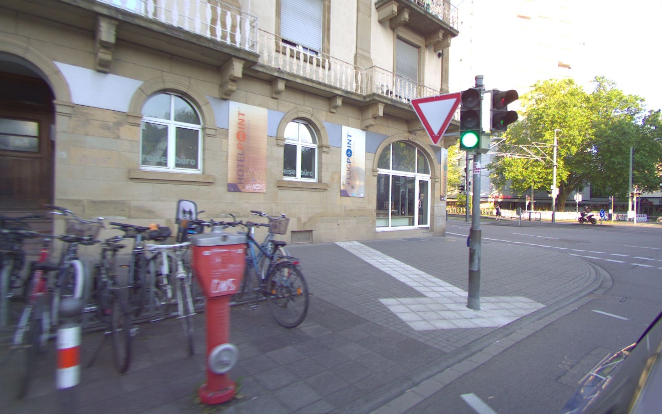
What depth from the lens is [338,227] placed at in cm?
1100

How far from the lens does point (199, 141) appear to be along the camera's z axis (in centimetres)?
845

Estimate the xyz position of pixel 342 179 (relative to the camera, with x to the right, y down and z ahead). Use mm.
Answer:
(519, -728, 11120)

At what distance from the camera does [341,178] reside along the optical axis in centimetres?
1105

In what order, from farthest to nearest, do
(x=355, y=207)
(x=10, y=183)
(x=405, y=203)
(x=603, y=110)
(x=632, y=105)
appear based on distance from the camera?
(x=603, y=110), (x=632, y=105), (x=405, y=203), (x=355, y=207), (x=10, y=183)

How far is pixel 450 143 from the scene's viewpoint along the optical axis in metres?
71.6

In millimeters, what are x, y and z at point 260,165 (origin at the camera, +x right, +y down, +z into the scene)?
(-1779, -967, 9210)

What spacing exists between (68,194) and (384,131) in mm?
9471

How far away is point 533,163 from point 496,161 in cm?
1053

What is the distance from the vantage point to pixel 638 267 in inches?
339

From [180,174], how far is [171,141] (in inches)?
91.1

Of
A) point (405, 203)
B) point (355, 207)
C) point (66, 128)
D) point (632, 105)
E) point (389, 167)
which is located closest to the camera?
point (66, 128)

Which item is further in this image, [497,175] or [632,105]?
[497,175]

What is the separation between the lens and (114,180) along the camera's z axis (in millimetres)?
7074

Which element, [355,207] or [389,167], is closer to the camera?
[355,207]

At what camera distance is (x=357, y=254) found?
28.6ft

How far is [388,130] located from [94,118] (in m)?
9.01

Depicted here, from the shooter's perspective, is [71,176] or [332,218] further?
[332,218]

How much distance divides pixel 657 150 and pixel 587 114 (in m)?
9.66

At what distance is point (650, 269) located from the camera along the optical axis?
27.4 feet

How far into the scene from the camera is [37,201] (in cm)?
841

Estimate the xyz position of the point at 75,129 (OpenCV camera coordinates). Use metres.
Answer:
(-4.86, -1.37, 6.63)

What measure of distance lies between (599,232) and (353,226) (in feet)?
51.9
